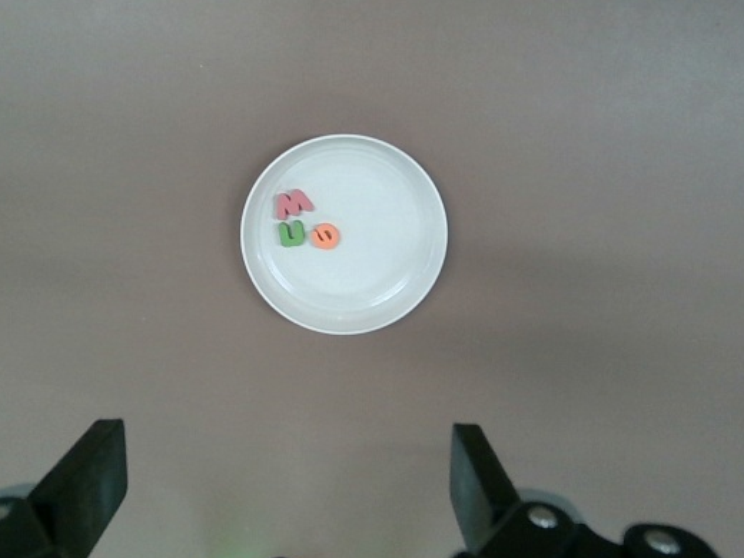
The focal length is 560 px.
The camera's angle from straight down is 19°.
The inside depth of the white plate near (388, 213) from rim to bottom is 1.9 cm.
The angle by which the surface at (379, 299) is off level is 23°.
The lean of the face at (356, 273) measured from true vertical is 89°.
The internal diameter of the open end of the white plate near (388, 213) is 18.7 cm.
